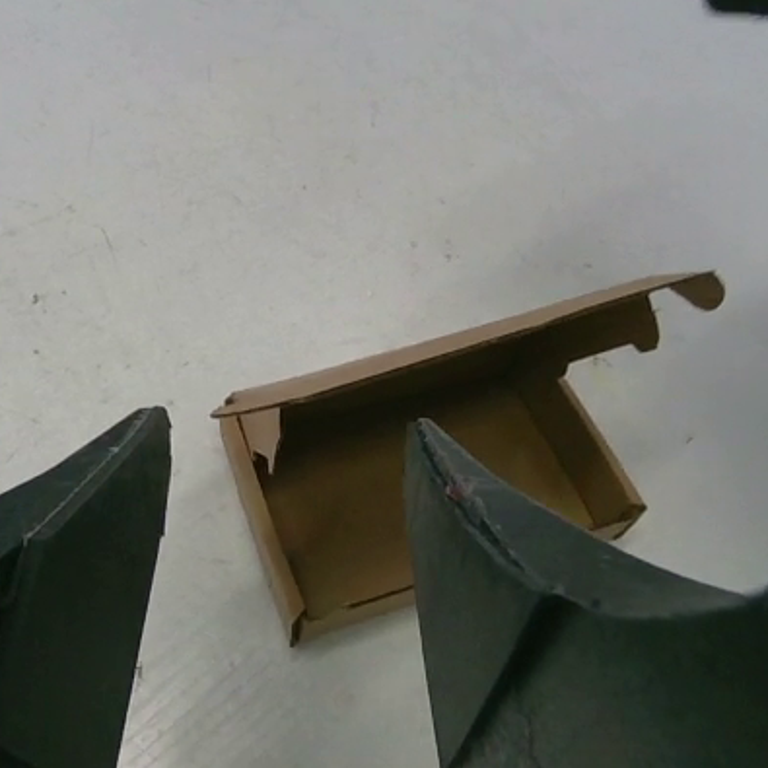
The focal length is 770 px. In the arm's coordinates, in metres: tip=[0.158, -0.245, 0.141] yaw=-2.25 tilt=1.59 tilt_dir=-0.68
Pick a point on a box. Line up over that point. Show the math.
Box: pixel (315, 442)
Where the gripper would land: (242, 650)
Offset right in the image ≈ 0.023 m
Offset up in the image ≈ 0.080 m
Image right, in the arm's axes = (cos(yaw), sin(yaw)) = (cos(-2.25), sin(-2.25)) = (-0.628, -0.778)
Image up, in the arm's axes = (-sin(yaw), cos(yaw)) = (0.778, -0.628)
Move = offset right × image right + offset up × image up = 0.023 × (-0.628, -0.778) + 0.080 × (0.778, -0.628) = (0.048, -0.068) m
Target = tip + move = (0.158, -0.245) + (0.048, -0.068) = (0.206, -0.313) m
Distance to move = √(0.048² + (-0.068)²) = 0.083 m
Lined up before moving (within 0.02 m)? 0.083 ≥ 0.02, so no
